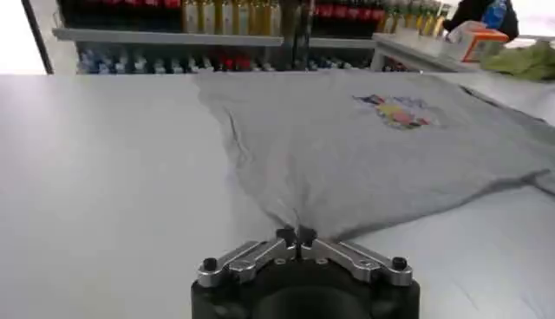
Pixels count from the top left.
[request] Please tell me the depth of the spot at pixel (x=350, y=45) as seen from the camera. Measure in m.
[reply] ~1.415 m
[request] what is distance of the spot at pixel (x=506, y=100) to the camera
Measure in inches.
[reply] ~25.3 in
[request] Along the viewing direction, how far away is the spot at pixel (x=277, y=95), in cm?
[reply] ~50.6 cm
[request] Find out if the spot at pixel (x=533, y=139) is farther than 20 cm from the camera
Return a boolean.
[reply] True
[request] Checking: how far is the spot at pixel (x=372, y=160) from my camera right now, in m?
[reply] ~0.354 m
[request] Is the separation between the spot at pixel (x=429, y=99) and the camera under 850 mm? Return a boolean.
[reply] True
